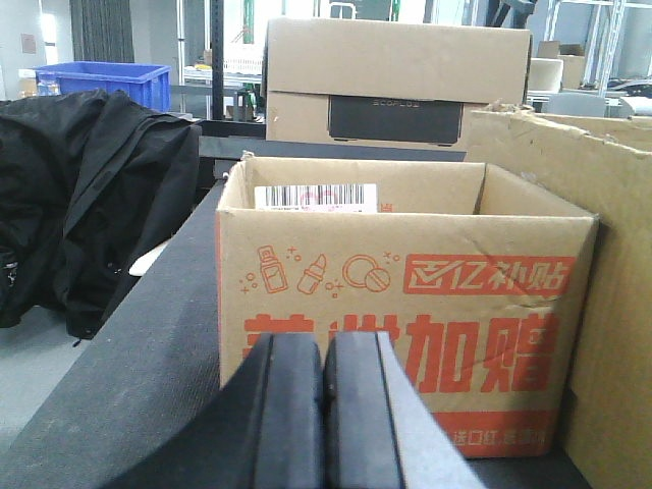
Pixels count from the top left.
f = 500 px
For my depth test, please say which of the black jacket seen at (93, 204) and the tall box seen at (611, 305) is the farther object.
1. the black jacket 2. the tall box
1.
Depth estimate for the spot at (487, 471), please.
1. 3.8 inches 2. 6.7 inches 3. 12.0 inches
3.
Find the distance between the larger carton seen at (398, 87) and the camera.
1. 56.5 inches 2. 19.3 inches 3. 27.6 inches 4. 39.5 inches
4.
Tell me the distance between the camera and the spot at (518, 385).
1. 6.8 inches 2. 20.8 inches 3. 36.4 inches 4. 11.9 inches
4.
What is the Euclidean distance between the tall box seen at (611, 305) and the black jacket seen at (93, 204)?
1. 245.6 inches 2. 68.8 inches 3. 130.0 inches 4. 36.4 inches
4.
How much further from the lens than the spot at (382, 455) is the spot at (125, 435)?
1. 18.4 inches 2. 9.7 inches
2.
